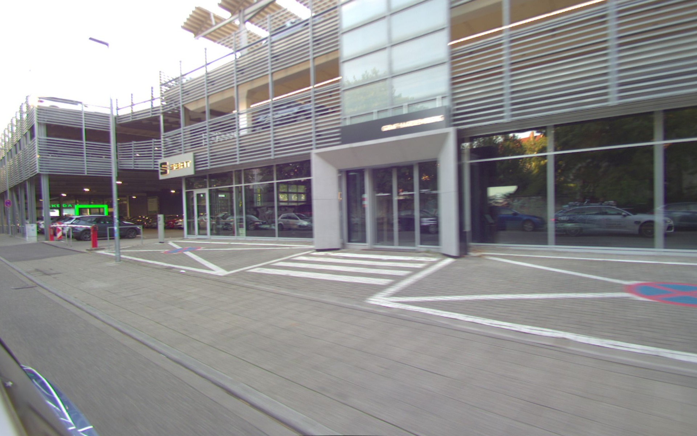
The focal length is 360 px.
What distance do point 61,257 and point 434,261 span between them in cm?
1500

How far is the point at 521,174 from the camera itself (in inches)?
375

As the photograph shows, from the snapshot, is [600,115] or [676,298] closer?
[676,298]

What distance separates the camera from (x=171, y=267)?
10624 millimetres

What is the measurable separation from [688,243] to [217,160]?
16.7 meters

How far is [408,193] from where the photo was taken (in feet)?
34.5

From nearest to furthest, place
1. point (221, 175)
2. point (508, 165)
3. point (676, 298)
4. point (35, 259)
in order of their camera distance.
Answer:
point (676, 298) < point (508, 165) < point (35, 259) < point (221, 175)

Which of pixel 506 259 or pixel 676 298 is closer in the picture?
pixel 676 298

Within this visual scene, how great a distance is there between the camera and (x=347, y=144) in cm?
1136

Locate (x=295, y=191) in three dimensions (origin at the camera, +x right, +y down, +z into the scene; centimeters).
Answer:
(-424, -221, 3222)

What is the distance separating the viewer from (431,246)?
389 inches

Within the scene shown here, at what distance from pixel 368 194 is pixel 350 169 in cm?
97

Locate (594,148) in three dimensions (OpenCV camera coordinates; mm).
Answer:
(5945, -1561, 8564)

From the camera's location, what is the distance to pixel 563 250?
903 cm

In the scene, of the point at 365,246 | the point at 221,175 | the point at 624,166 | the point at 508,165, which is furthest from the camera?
the point at 624,166

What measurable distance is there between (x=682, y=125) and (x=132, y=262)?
2541cm

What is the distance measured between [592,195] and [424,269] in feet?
15.7

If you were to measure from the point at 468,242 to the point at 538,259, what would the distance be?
1.60m

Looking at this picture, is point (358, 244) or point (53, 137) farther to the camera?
point (53, 137)

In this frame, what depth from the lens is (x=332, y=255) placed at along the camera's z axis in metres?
10.5

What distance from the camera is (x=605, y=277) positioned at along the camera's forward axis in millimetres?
6213

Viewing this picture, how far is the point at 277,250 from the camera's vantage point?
12.5 m

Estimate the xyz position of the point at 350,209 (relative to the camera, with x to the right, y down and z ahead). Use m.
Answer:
(0.24, -0.22, 11.55)
